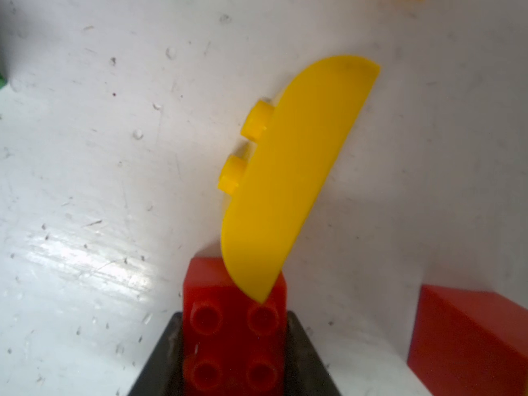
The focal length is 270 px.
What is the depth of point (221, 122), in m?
0.097
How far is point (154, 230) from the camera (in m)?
0.099
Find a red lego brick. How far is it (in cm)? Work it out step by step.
Position in the image: (234, 331)
Edge pixels: (182, 337), (284, 337)
Size in the image = 284 − 182 = 102 px
Real size ≈ 3.1 cm
Distance = focal length × real size ÷ size in the image = 270 × 3.1 ÷ 102 = 8.2 cm
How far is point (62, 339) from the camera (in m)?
0.101
